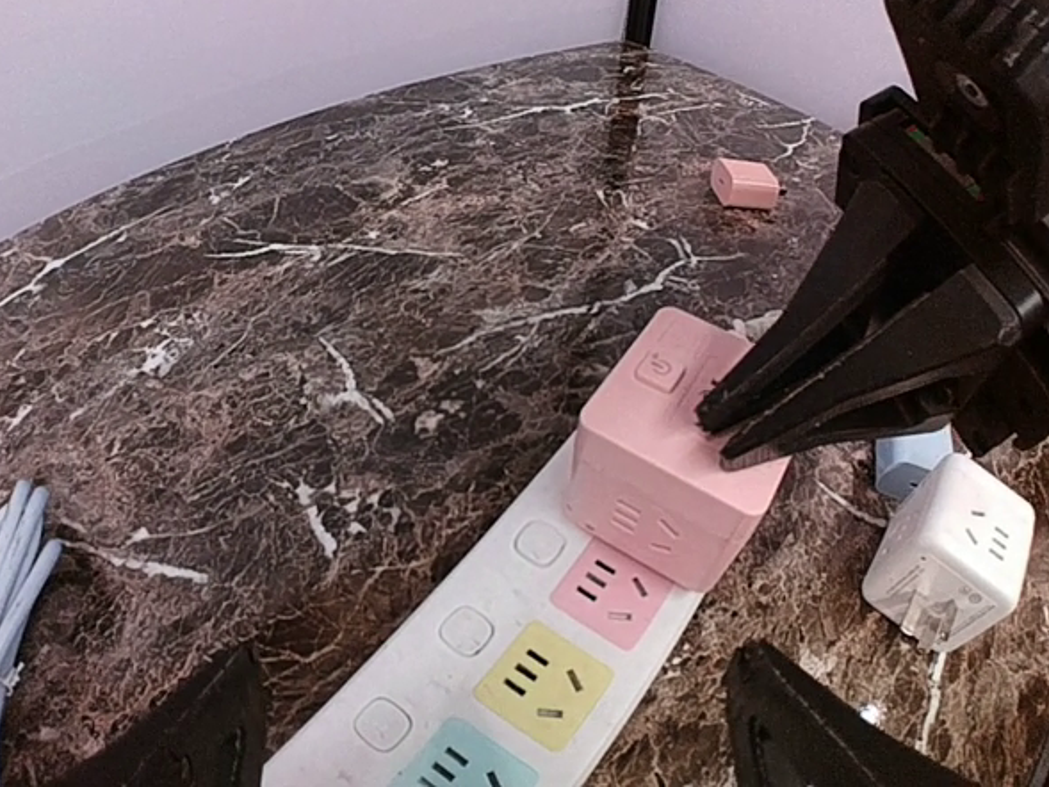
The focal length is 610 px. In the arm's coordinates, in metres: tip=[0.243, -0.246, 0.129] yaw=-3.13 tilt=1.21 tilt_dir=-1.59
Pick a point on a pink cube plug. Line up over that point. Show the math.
Pink cube plug: pixel (674, 469)
Going straight down, the gripper lands at: (484, 760)
Offset right in the picture ~ 0.050 m
Offset up in the picture ~ 0.066 m
Picture right, in the arm's axes = (cos(yaw), sin(yaw)) = (cos(-3.13), sin(-3.13)) = (-1.000, -0.012)
Picture up, in the arm's axes = (-sin(yaw), cos(yaw)) = (0.012, -1.000)
Move = offset right * picture right + offset up * picture up = 0.050 * (-1.000, -0.012) + 0.066 * (0.012, -1.000) = (-0.049, -0.067) m
Goal = tip + move = (0.243, -0.246) + (-0.049, -0.067) = (0.194, -0.313) m
Length of the move = sqrt((-0.049)**2 + (-0.067)**2) = 0.083 m
Lined up before moving (within 0.02 m)? 0.083 >= 0.02, so no
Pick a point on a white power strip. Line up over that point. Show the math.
White power strip: pixel (419, 673)
Going straight down, the gripper lands at: (484, 760)
Offset right in the picture ~ -0.021 m
Offset up in the picture ~ 0.028 m
Picture right, in the arm's axes = (cos(yaw), sin(yaw)) = (cos(-3.13), sin(-3.13)) = (-1.000, -0.012)
Picture up, in the arm's axes = (-sin(yaw), cos(yaw)) = (0.012, -1.000)
Move = offset right * picture right + offset up * picture up = -0.021 * (-1.000, -0.012) + 0.028 * (0.012, -1.000) = (0.021, -0.028) m
Goal = tip + move = (0.243, -0.246) + (0.021, -0.028) = (0.264, -0.274) m
Length of the move = sqrt(0.021**2 + (-0.028)**2) = 0.035 m
Lined up before moving (within 0.02 m)? 0.035 >= 0.02, so no
